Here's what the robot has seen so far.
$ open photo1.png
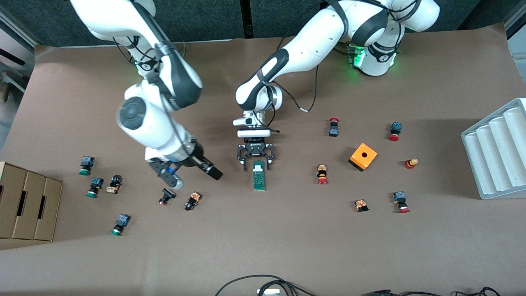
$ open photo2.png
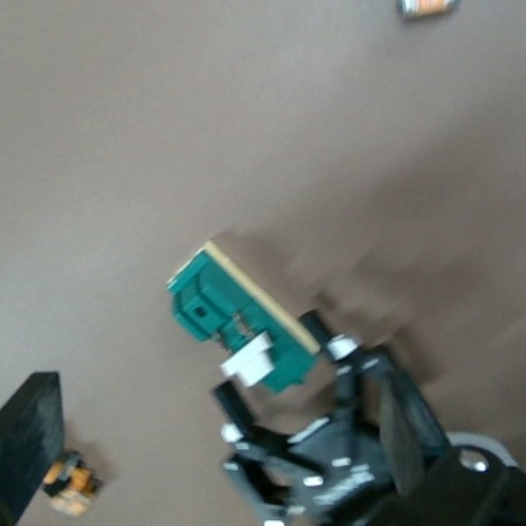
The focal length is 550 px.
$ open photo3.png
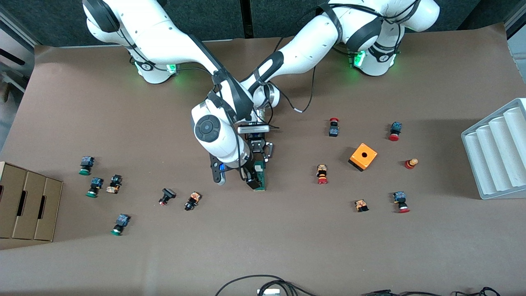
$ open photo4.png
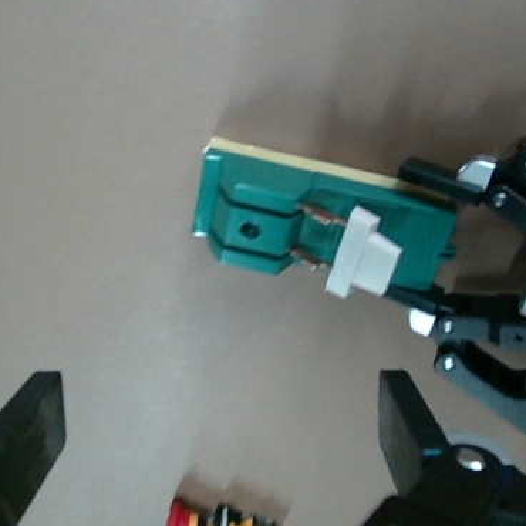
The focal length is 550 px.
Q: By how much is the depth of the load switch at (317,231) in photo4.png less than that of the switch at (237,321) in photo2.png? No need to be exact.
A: 14 cm
